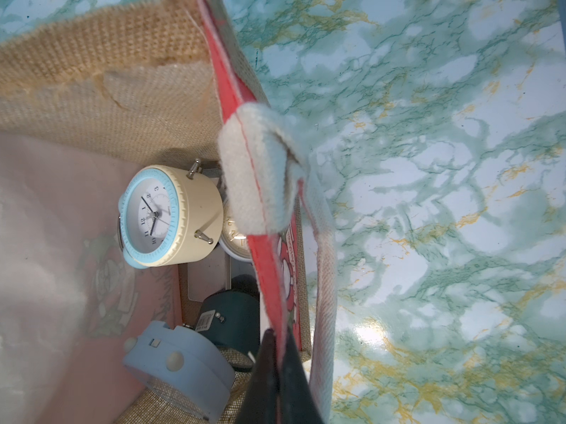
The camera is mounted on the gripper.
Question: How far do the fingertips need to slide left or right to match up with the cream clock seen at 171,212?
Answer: My estimate is 7.4 centimeters left.

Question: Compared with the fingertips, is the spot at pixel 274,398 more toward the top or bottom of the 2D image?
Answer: The spot at pixel 274,398 is nearer the bottom of the 2D image than the fingertips.

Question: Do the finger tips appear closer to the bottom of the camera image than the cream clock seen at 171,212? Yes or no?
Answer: Yes.

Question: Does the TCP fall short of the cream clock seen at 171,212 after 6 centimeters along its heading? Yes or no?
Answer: yes

